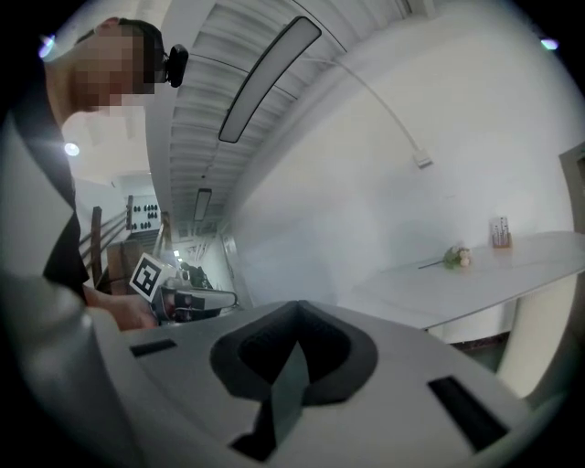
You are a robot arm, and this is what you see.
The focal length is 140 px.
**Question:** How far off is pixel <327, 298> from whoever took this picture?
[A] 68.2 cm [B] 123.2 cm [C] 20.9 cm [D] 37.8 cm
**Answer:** [B] 123.2 cm

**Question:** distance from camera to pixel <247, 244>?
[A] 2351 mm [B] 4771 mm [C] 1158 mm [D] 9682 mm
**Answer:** [A] 2351 mm

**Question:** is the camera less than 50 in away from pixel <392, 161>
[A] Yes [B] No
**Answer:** [A] Yes

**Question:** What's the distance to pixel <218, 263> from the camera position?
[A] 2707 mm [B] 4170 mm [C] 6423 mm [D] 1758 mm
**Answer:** [B] 4170 mm

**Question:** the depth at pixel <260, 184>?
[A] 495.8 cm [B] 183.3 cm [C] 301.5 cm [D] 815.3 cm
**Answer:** [B] 183.3 cm

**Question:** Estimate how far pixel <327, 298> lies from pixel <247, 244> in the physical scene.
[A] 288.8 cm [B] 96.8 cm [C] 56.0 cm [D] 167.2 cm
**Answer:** [D] 167.2 cm

